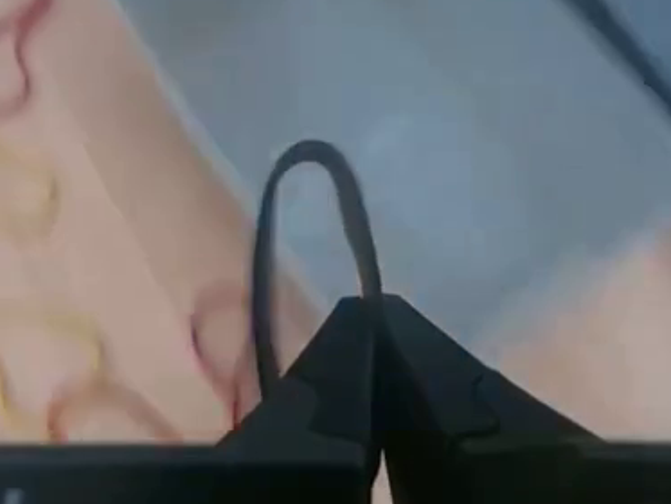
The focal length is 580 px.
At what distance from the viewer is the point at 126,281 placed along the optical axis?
24.9 centimetres

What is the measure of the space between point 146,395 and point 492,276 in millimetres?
163

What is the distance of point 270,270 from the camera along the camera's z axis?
0.261m

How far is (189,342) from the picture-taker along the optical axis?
0.813 ft

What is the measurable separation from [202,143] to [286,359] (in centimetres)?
10.7

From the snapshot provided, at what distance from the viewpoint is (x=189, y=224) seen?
260 millimetres

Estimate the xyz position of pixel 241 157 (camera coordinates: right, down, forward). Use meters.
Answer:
(-0.044, -0.044, 0.270)

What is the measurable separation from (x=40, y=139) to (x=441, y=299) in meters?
0.198

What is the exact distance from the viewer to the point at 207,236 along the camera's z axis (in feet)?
0.854

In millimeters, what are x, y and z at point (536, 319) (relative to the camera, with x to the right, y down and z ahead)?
(93, 31, 277)

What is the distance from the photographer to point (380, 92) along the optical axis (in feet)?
0.947

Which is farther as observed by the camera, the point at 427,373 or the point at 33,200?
the point at 33,200

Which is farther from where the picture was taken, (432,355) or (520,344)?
(520,344)

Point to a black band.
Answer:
[308, 245]

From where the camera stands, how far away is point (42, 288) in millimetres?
242

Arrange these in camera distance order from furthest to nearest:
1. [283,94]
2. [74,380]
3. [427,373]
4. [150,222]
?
[283,94] → [150,222] → [74,380] → [427,373]

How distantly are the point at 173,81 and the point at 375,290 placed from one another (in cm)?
13.8

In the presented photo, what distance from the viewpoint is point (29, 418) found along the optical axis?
0.753ft
